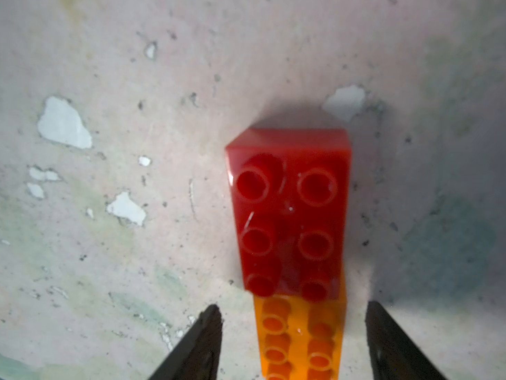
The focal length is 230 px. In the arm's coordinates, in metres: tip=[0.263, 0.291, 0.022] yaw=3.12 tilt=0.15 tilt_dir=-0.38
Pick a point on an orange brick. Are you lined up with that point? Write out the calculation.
Orange brick: at (297, 339)
Spot straight below the gripper: (288, 312)
Error right in the picture ≈ 0.005 m
Error up in the picture ≈ 0.000 m
Picture right, in the arm's axes = (cos(yaw), sin(yaw)) = (cos(3.12), sin(3.12)) = (-1.000, 0.022)
Picture up, in the arm's axes = (-sin(yaw), cos(yaw)) = (-0.022, -1.000)
Move = error right × picture right + error up × picture up = 0.005 × (-1.000, 0.022) + 0.000 × (-0.022, -1.000) = (-0.005, 0.000) m
New position = tip + move = (0.263, 0.291) + (-0.005, 0.000) = (0.258, 0.291) m
Distance to move = √((-0.005)² + 0.000²) = 0.005 m
Lined up (within 0.02 m)? 0.005 < 0.02, so yes
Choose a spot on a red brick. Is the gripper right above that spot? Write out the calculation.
Red brick: at (290, 209)
Spot straight below the gripper: (288, 312)
Error right in the picture ≈ 0.002 m
Error up in the picture ≈ 0.051 m
Picture right, in the arm's axes = (cos(yaw), sin(yaw)) = (cos(3.12), sin(3.12)) = (-1.000, 0.022)
Picture up, in the arm's axes = (-sin(yaw), cos(yaw)) = (-0.022, -1.000)
Move = error right × picture right + error up × picture up = 0.002 × (-1.000, 0.022) + 0.051 × (-0.022, -1.000) = (-0.003, -0.051) m
New position = tip + move = (0.263, 0.291) + (-0.003, -0.051) = (0.260, 0.240) m
Distance to move = √((-0.003)² + (-0.051)²) = 0.051 m
Lined up (within 0.02 m)? 0.051 ≥ 0.02, so no
